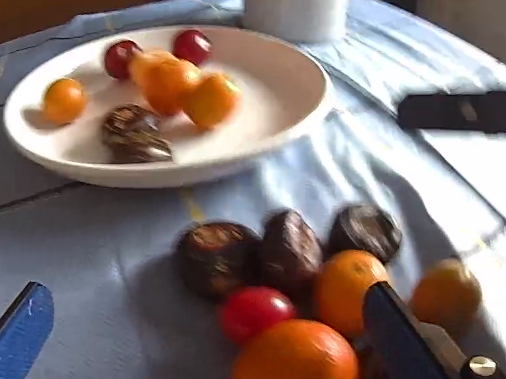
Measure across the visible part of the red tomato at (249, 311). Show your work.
Actual size ≈ 2.8 cm
Opposite edges: (221, 327), (283, 294)
Size in pixels = √((283 - 221)² + (327 - 294)²) = 70 px
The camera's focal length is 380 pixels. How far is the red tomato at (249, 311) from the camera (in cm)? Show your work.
Distance from the camera = focal length × actual size / size in pixels = 380 × 2.8 / 70 = 15.2 cm
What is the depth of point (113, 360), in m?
0.151
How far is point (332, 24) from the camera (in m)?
0.428
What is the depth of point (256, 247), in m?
0.170
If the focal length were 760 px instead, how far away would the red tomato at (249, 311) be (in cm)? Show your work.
Distance from the camera = focal length × actual size / size in pixels = 760 × 2.8 / 70 = 30.4 cm
